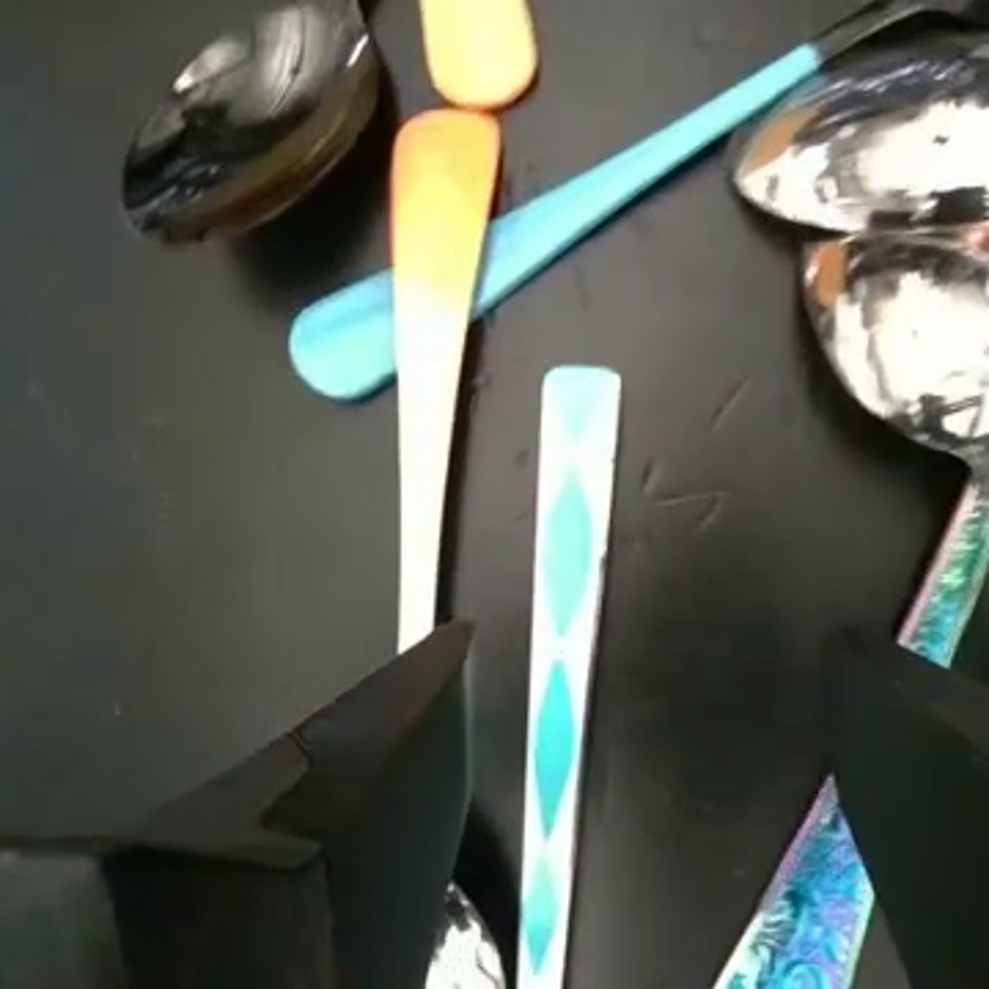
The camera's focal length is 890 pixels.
- Would you say the orange handle seen at (440, 248) is less than 170 millimeters from the gripper's fingertips?
(1) No
(2) Yes
- (2)
- Please say distance from gripper finger tip until the teal-and-white spoon handle seen at (570, 605).
(1) 12 millimeters
(2) 24 millimeters
(3) 34 millimeters
(4) 17 millimeters
- (3)
